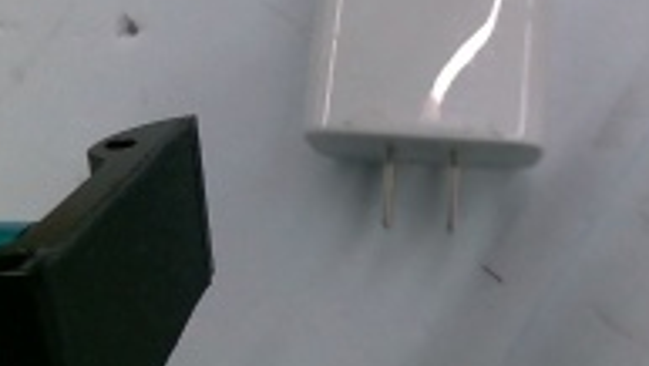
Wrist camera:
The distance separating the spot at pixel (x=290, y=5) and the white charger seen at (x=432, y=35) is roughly 4.7 cm.
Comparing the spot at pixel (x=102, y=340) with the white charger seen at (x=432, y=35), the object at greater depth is the white charger seen at (x=432, y=35).
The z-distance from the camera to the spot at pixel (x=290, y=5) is 17.3 cm.
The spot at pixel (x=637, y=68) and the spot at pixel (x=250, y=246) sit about 9.5 cm from each other.
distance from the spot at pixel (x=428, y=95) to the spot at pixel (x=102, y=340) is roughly 7.6 cm
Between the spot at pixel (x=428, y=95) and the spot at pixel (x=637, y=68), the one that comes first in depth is the spot at pixel (x=428, y=95).
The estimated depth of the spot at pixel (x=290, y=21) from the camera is 17.2 cm.
